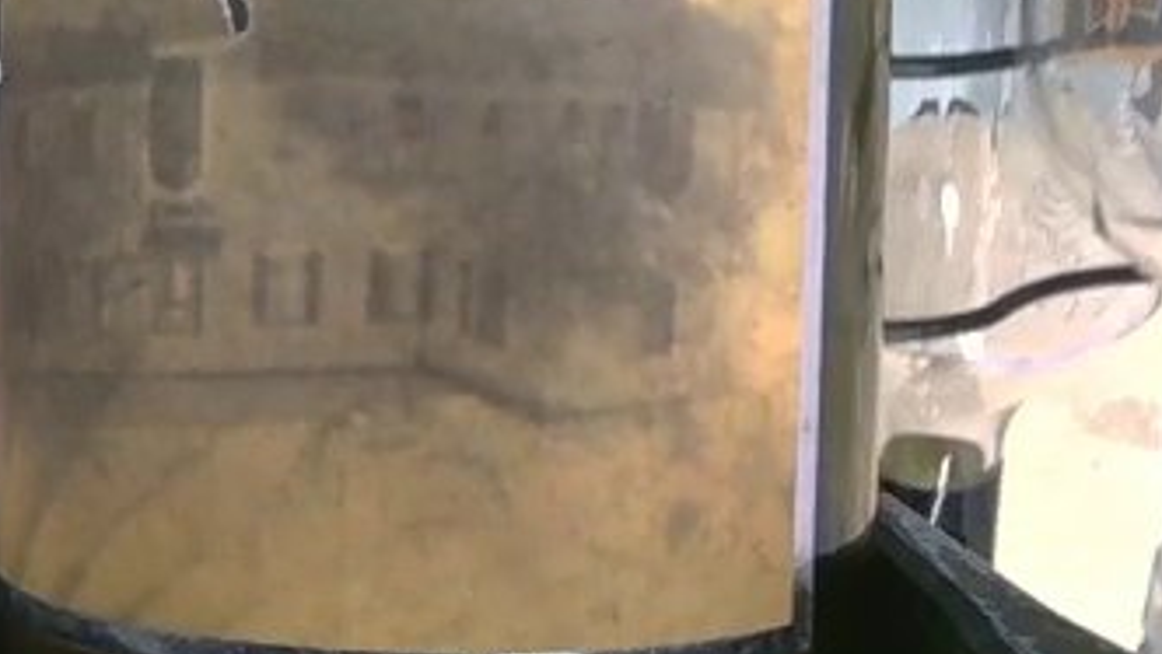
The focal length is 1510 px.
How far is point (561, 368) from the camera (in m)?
0.100
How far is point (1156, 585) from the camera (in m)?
0.218
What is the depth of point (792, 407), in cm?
10.9
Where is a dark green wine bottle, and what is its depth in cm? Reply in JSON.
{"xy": [442, 19], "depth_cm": 9.9}
